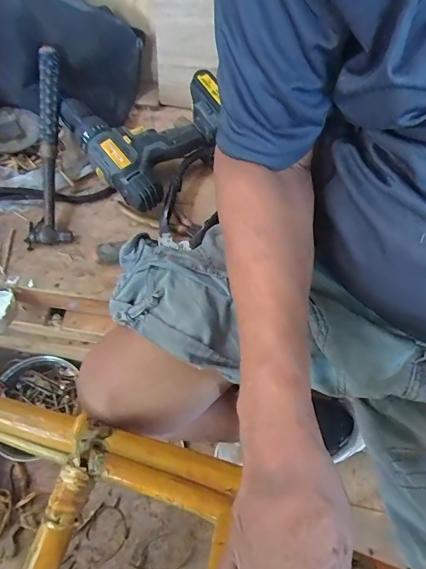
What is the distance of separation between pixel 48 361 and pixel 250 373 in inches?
21.89

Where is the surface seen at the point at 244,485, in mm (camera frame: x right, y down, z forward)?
(20, 131, 244)

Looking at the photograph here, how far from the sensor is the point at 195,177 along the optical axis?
0.576 meters

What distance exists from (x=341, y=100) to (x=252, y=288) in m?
0.137

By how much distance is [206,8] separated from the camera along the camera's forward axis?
1.915 feet

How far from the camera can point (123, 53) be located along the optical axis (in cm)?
59.9

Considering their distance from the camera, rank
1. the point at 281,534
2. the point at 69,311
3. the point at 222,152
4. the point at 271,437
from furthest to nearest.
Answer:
the point at 69,311 > the point at 222,152 > the point at 271,437 > the point at 281,534

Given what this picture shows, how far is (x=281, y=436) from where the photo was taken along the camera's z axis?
0.221 m

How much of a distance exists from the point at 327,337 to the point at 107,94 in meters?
0.514

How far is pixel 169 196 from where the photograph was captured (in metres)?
0.520

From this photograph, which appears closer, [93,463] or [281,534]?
[281,534]

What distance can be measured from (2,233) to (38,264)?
8.1 centimetres

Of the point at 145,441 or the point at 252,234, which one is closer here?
the point at 252,234

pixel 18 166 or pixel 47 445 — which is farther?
pixel 18 166

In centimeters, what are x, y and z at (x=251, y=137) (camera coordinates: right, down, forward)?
(2.9, -10.8, 27.6)

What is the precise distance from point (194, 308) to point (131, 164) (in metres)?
0.255

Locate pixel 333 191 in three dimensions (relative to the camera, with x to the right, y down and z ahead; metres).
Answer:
(0.101, -0.078, 0.312)

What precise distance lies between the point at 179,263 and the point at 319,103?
0.593ft

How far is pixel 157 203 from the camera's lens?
20.56 inches

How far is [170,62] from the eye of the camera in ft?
1.970

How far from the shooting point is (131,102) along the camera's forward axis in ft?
2.153

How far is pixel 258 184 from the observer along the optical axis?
0.284 m

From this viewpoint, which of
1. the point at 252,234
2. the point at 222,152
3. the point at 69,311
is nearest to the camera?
the point at 252,234
